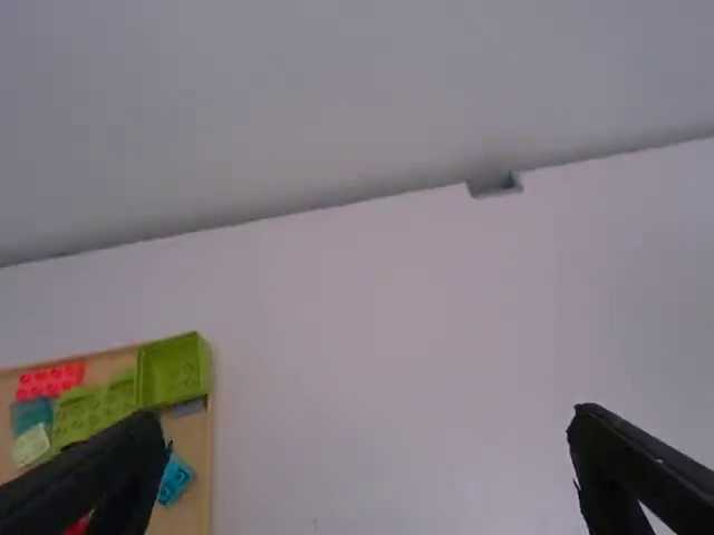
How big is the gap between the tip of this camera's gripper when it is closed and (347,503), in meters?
0.325

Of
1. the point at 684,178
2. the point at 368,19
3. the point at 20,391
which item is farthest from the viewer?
the point at 684,178

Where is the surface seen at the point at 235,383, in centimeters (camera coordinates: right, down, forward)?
(-13.3, 11.4, 44.2)

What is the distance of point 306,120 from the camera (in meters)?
0.480

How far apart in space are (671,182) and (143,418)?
0.623 metres

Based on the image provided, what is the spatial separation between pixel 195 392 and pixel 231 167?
0.259 m

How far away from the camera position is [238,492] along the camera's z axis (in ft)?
1.268

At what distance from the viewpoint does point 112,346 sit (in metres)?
0.481

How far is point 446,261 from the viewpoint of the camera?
0.498 meters

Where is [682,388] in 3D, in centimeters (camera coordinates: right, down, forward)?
(29.0, 10.7, 39.6)

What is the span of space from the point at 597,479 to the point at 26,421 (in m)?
0.515

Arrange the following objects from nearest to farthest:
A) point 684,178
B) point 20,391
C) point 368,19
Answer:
point 368,19
point 20,391
point 684,178

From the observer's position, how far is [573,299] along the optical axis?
1.498 ft

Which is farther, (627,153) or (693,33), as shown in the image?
(627,153)

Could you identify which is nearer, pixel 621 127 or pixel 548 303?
pixel 548 303

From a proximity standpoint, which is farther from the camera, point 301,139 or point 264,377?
point 301,139

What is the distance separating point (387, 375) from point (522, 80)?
13.92 inches

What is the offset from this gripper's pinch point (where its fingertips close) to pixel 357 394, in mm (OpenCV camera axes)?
(-9, 85, 330)

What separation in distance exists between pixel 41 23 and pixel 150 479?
1.423 ft

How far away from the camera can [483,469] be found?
37.7 cm

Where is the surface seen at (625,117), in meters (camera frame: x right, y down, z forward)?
(0.325, -0.194, 0.543)

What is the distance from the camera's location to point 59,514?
63 millimetres

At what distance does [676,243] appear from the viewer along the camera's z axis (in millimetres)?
480

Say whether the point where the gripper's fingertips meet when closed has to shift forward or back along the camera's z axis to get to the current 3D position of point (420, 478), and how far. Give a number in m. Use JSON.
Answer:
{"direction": "forward", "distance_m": 0.284}

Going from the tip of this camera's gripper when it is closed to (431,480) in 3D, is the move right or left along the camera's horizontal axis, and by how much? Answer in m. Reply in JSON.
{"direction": "right", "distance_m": 0.056}

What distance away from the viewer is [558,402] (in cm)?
40.1

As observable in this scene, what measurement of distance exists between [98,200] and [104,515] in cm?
53.6
